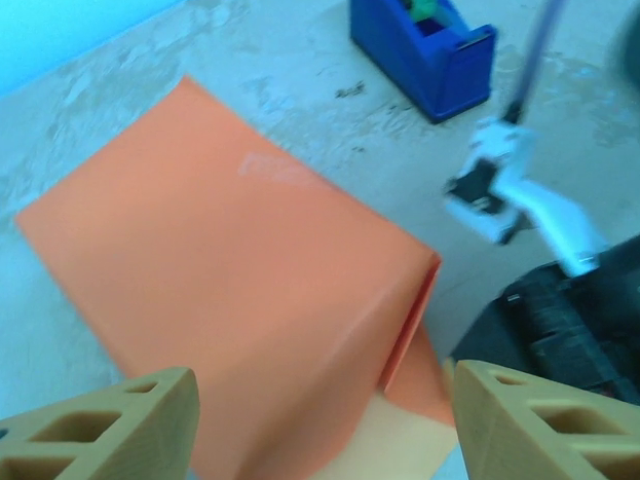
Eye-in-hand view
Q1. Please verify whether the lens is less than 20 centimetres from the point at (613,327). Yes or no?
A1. Yes.

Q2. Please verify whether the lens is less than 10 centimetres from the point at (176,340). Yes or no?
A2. No.

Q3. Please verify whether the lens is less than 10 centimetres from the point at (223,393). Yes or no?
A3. No.

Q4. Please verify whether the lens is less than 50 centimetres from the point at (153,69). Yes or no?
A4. Yes.

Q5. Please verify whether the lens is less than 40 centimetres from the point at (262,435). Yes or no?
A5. Yes.

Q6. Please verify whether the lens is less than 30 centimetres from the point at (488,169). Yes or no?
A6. Yes.

